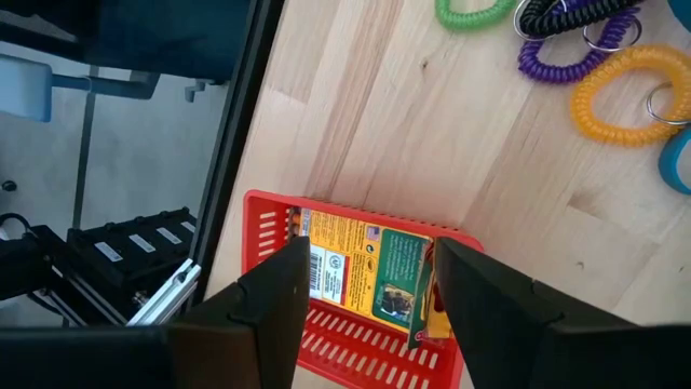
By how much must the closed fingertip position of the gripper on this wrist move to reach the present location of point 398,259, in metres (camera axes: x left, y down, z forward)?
(-0.025, 0.024, 0.118)

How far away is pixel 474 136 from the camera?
21.9 centimetres

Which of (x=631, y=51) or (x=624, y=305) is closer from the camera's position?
(x=631, y=51)

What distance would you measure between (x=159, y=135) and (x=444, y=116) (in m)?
1.565

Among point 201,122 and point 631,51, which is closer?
point 631,51

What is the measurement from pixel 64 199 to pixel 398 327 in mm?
2397

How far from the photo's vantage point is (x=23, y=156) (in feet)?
6.964

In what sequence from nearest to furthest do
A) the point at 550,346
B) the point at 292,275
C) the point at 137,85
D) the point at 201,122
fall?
the point at 550,346
the point at 292,275
the point at 137,85
the point at 201,122

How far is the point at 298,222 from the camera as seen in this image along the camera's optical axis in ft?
0.865

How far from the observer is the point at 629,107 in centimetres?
18.1

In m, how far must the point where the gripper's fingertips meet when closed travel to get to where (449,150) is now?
0.139

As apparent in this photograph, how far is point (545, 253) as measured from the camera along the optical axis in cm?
21.0

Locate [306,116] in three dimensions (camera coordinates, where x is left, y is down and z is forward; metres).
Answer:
(0.029, -0.060, 0.271)

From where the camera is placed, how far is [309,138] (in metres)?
0.273

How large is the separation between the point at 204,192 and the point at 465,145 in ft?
0.774

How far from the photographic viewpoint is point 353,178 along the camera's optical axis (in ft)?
0.855

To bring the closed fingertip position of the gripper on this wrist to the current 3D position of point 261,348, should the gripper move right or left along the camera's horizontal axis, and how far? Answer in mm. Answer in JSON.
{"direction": "left", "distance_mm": 25}

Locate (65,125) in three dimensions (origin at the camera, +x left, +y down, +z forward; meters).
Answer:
(1.484, -0.362, 1.851)

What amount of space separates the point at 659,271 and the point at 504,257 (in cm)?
7.6

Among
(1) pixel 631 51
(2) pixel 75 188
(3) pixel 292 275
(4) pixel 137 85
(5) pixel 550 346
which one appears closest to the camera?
(5) pixel 550 346

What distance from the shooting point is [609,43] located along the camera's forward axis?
0.583 feet

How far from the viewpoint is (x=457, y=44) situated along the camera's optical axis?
215 mm

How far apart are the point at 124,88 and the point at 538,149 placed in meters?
0.965

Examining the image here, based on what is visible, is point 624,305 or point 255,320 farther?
point 624,305

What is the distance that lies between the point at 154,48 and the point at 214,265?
22.96 inches

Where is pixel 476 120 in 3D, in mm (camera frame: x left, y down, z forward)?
(-82, -45, 217)

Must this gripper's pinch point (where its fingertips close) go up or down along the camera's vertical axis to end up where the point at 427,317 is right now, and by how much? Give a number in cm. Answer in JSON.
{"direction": "down", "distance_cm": 6.3}
